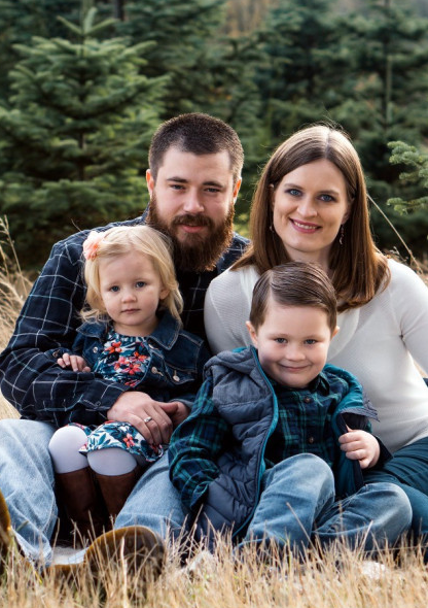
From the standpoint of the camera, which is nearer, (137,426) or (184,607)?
(184,607)

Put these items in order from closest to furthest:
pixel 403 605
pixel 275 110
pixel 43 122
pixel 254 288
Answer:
1. pixel 403 605
2. pixel 254 288
3. pixel 43 122
4. pixel 275 110

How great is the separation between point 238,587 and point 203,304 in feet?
3.76

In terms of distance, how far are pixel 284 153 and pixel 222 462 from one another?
1.02 m

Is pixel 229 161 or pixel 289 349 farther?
pixel 229 161

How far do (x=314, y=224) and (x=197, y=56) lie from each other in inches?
280

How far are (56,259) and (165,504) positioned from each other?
1.03 m

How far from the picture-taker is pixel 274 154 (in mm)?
3054

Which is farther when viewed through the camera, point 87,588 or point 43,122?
point 43,122

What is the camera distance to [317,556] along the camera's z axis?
92.6 inches

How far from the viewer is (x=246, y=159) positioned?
9050 mm

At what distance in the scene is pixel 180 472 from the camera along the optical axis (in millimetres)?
2605

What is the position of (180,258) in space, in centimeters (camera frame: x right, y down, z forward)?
(-12, -16, 320)

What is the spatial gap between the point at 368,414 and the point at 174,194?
1043 mm

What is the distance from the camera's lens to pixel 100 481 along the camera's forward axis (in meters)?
2.77

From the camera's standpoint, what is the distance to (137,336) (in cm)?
303

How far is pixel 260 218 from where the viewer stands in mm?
3023

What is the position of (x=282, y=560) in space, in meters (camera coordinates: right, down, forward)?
(0.18, 0.68, 2.40)

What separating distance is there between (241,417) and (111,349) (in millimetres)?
590

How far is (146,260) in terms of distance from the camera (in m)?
2.95

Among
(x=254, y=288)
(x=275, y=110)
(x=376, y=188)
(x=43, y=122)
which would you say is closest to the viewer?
(x=254, y=288)

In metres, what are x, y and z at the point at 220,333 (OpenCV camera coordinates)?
(0.02, 0.10, 3.08)

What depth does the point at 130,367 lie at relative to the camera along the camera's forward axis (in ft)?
9.77
